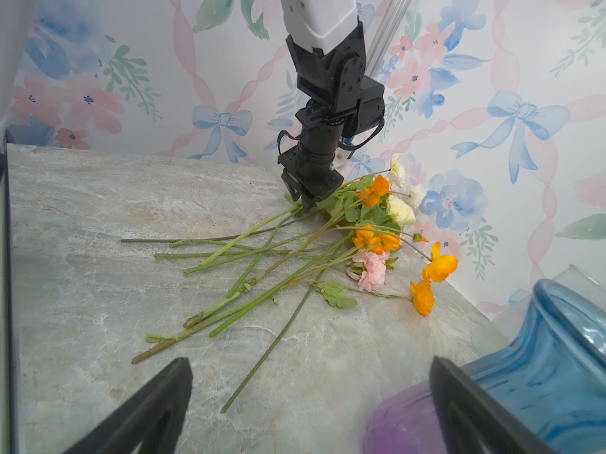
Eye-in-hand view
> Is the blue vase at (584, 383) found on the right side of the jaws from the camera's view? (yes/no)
yes
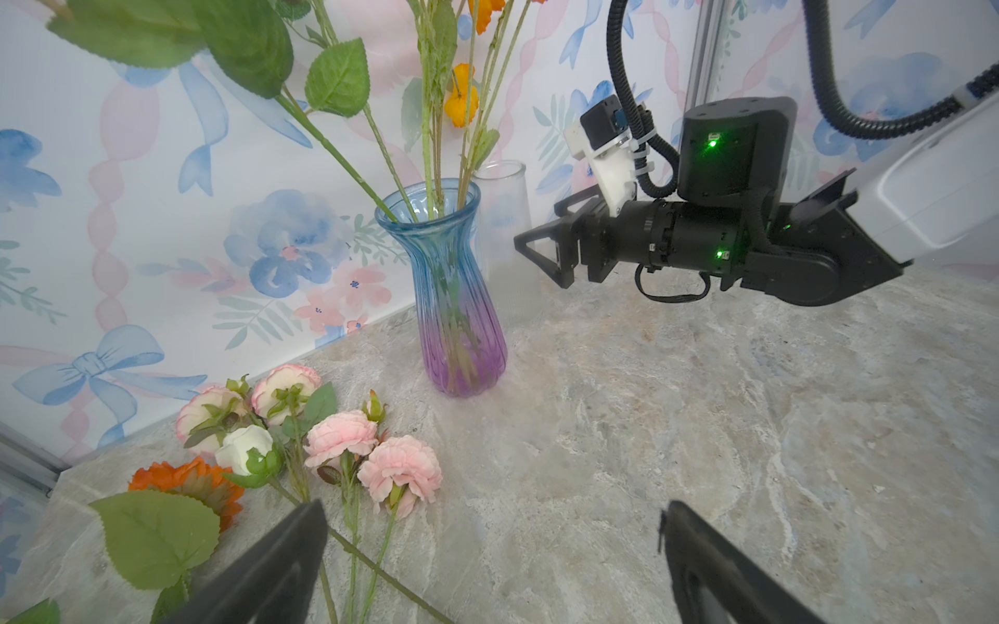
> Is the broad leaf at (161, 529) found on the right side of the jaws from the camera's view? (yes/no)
no
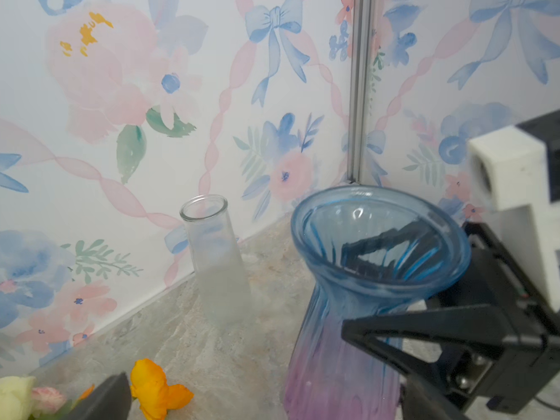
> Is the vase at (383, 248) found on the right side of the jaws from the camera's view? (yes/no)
yes
